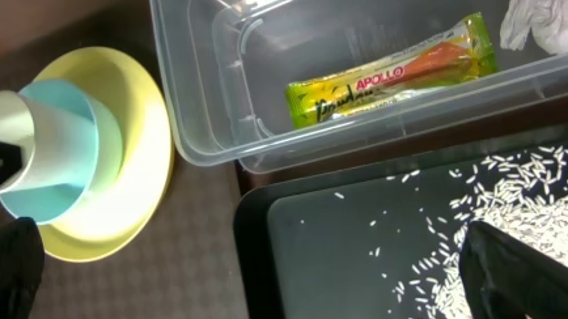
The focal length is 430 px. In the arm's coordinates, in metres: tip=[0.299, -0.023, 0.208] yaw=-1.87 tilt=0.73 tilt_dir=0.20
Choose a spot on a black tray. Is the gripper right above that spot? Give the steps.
Black tray: pixel (321, 294)
Going straight down, the gripper lands at: (370, 209)
Error right in the image: about -0.035 m
Error up in the image: about -0.058 m
Image right, in the arm's axes = (cos(yaw), sin(yaw)) = (cos(-1.87), sin(-1.87)) = (-0.295, -0.956)
Image up, in the arm's axes = (-sin(yaw), cos(yaw)) = (0.956, -0.295)
Move = error right * image right + error up * image up = -0.035 * (-0.295, -0.956) + (-0.058) * (0.956, -0.295) = (-0.045, 0.051) m
Goal = tip + move = (0.299, -0.023) + (-0.045, 0.051) = (0.254, 0.028) m
Length of the move = sqrt((-0.045)^2 + 0.051^2) = 0.068 m
Lined up (within 0.02 m)? 0.068 >= 0.02, so no
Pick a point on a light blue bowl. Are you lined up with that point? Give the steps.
Light blue bowl: pixel (45, 203)
Going straight down, the gripper lands at: (370, 209)
Error right in the image: about -0.254 m
Error up in the image: about 0.000 m
Image right, in the arm's axes = (cos(yaw), sin(yaw)) = (cos(-1.87), sin(-1.87)) = (-0.295, -0.956)
Image up, in the arm's axes = (-sin(yaw), cos(yaw)) = (0.956, -0.295)
Move = error right * image right + error up * image up = -0.254 * (-0.295, -0.956) + 0.000 * (0.956, -0.295) = (0.075, 0.243) m
Goal = tip + move = (0.299, -0.023) + (0.075, 0.243) = (0.374, 0.220) m
Length of the move = sqrt(0.075^2 + 0.243^2) = 0.254 m
Lined up (within 0.02 m)? 0.254 >= 0.02, so no
